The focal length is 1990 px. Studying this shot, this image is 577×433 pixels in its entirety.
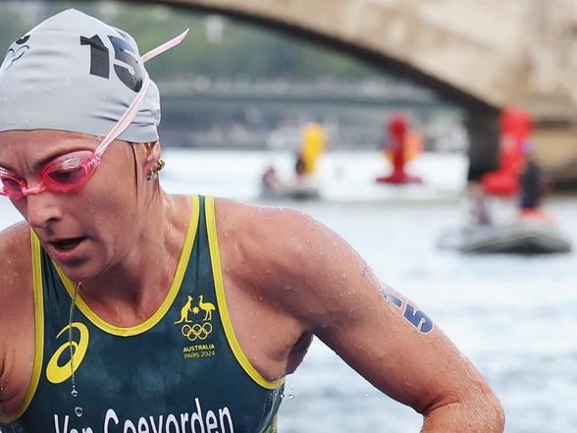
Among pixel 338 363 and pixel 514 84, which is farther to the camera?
pixel 514 84

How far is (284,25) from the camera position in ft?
143

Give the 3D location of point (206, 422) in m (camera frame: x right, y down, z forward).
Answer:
(-0.15, 0.37, 3.56)

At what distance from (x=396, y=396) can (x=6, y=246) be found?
76 cm

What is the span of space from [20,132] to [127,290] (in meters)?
0.39

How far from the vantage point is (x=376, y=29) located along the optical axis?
140 ft

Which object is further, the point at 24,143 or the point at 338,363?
the point at 338,363

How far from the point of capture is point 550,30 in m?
43.1

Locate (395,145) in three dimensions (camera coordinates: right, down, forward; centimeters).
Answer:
(316, -208, 5879)

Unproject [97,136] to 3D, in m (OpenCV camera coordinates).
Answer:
(-0.32, -0.13, 3.32)

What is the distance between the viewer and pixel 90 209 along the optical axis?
3.27 meters

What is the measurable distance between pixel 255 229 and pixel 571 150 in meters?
39.8

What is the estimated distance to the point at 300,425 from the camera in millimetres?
13413

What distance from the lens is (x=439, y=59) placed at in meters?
42.8

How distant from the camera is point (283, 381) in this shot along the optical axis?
3.72 m

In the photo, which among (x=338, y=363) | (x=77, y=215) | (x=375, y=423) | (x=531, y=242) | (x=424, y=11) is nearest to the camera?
(x=77, y=215)

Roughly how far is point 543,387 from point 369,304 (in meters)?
12.3

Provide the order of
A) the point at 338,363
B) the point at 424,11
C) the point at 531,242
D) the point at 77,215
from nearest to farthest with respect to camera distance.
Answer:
the point at 77,215 < the point at 338,363 < the point at 531,242 < the point at 424,11

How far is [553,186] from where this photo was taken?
43597mm

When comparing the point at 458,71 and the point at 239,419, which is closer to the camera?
the point at 239,419

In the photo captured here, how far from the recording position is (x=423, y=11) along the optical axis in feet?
140

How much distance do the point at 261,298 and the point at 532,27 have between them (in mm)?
39996

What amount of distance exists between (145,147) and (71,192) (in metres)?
0.26
